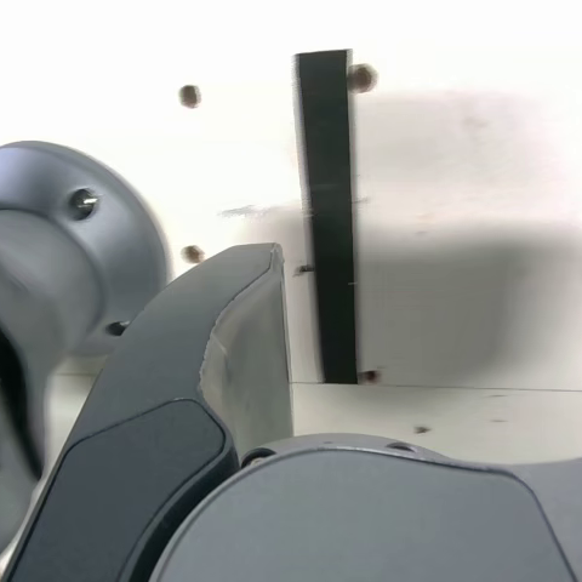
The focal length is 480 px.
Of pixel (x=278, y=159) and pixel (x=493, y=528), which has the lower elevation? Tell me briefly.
It's pixel (x=278, y=159).
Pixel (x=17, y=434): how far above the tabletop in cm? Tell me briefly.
Its height is 8.7 cm.
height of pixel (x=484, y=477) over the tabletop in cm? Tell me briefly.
Its height is 14.4 cm.
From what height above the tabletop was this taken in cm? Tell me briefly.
It's 18.4 cm up.
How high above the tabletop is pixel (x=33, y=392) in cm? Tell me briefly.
Its height is 7.8 cm.
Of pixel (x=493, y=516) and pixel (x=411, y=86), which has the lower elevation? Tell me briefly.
It's pixel (x=411, y=86).
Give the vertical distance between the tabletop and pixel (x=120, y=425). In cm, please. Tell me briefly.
It's 13.6 cm up.
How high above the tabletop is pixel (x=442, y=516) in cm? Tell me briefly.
It's 14.9 cm up.
